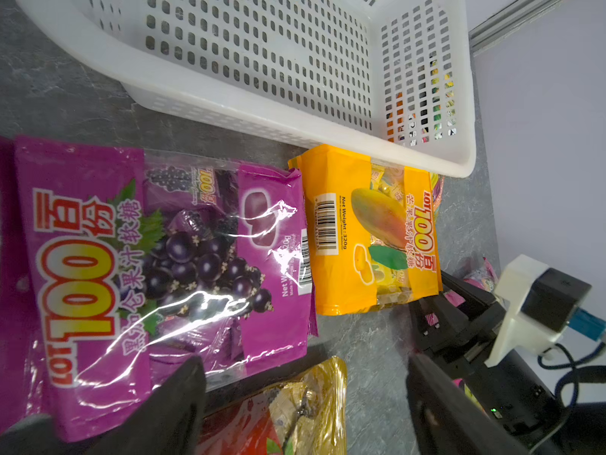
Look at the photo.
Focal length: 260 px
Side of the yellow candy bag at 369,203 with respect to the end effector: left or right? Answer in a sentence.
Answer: I'm going with right.
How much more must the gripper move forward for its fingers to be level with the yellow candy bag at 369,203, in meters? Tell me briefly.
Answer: Something like 0.149 m.
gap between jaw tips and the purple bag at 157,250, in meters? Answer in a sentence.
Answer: The purple bag at 157,250 is 0.093 m away.
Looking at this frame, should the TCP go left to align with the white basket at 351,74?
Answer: no
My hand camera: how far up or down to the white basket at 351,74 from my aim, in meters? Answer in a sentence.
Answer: Moving 0.100 m up aligns it.
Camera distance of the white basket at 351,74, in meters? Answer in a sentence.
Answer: It's about 0.330 m away.
